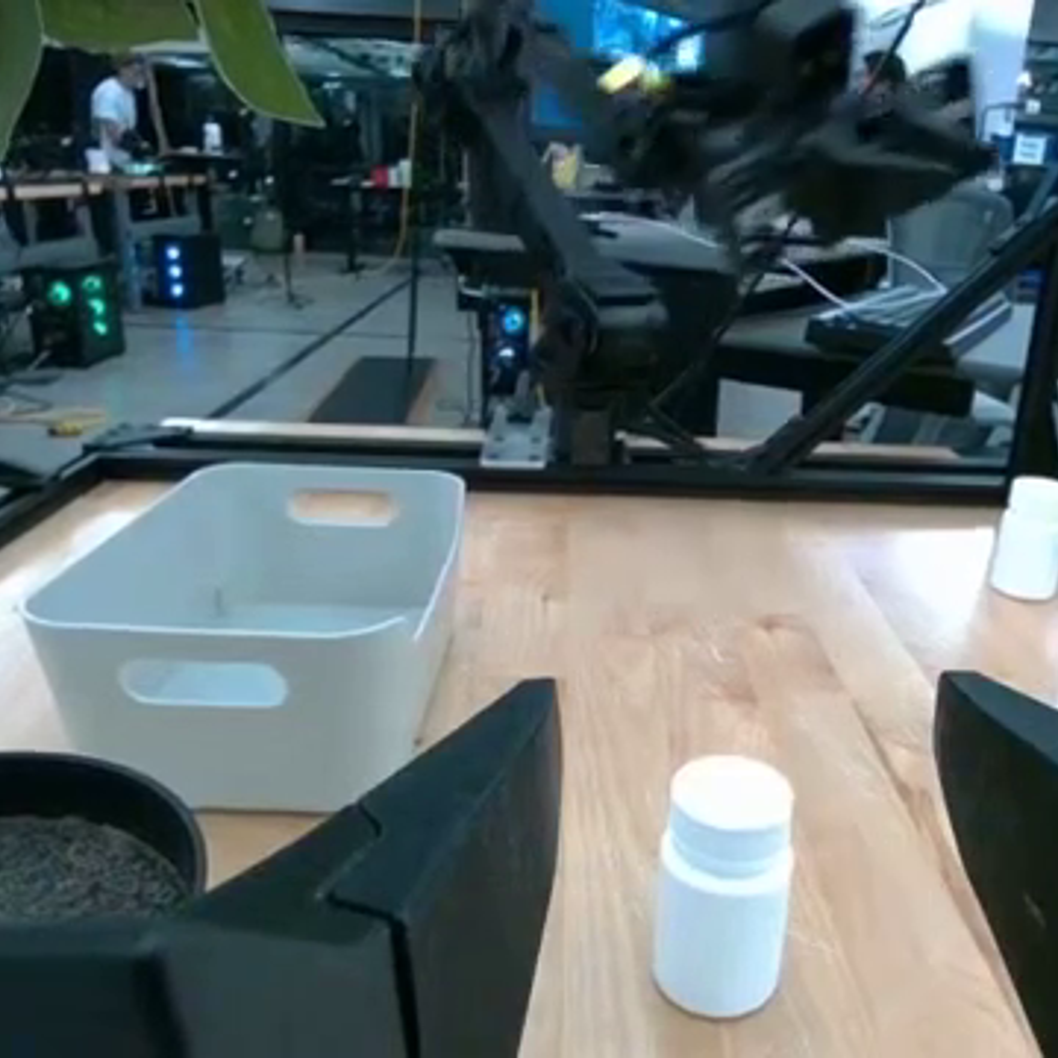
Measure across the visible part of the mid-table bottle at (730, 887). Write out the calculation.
Physical span: about 3.9 cm
Opposite edges: (659, 882), (788, 892)
Span in the image = sqrt((788 - 659)^2 + (892 - 882)^2) = 129 px
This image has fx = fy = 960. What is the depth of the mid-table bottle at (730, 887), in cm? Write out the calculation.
Depth = focal length * physical span / span in the image = 960 * 3.9 / 129 = 29.0 cm
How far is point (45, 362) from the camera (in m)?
3.96
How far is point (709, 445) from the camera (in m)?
0.87
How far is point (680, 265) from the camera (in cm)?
107.2
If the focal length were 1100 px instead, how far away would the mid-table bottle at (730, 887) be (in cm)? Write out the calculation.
Depth = focal length * physical span / span in the image = 1100 * 3.9 / 129 = 33.3 cm
